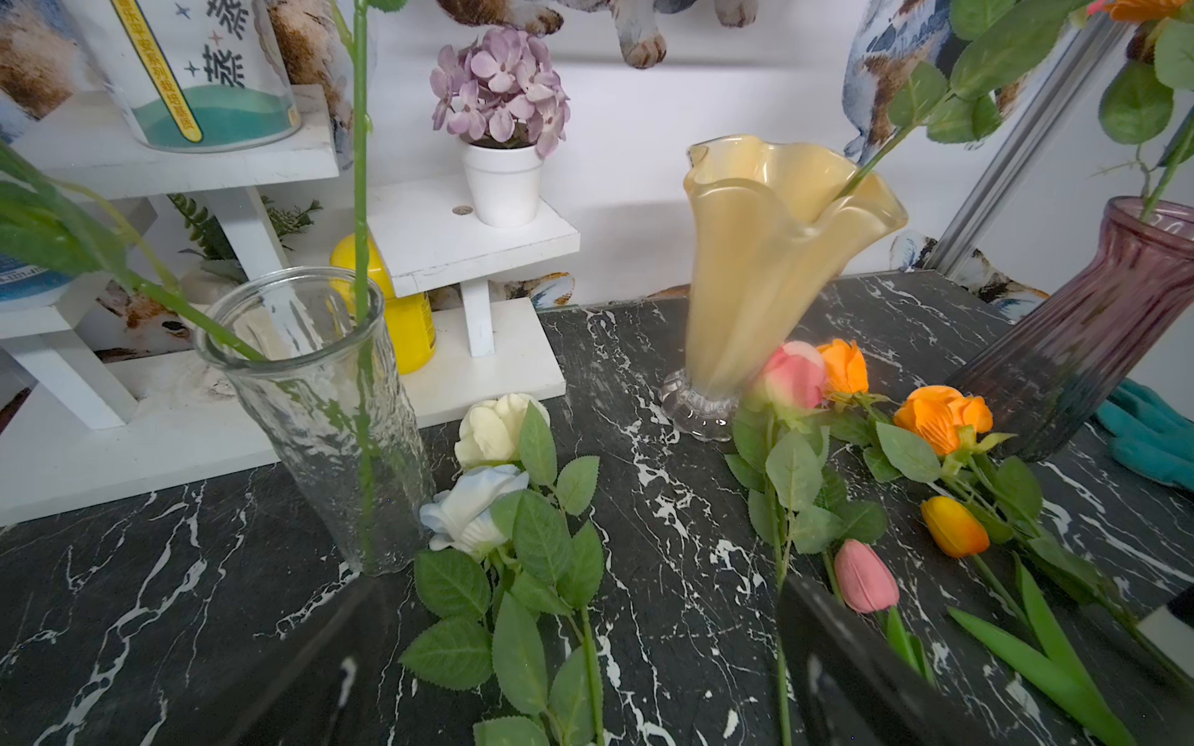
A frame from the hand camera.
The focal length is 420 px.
The span of the pink tulip near x=868, y=586 from edge to edge is 3.4 cm.
The pink tulip near x=868, y=586 appears at a camera distance of 29.0 cm.
